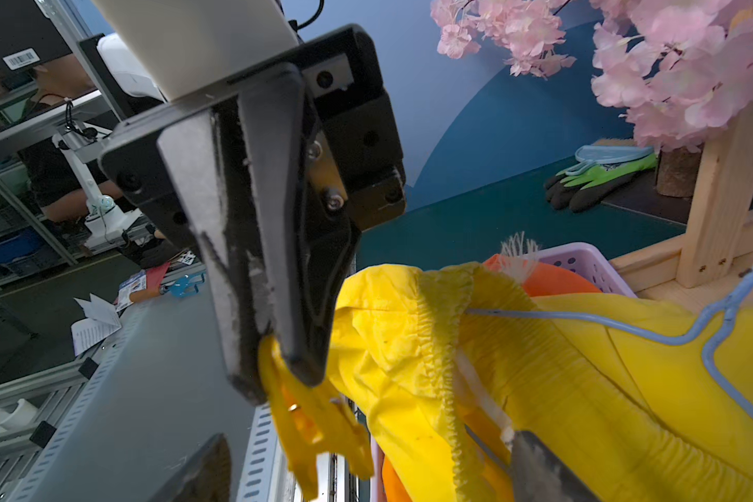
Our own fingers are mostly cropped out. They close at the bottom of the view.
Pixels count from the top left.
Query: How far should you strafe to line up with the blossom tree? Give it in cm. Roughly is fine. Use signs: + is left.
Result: -23
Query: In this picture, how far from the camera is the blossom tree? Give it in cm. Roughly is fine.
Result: 24
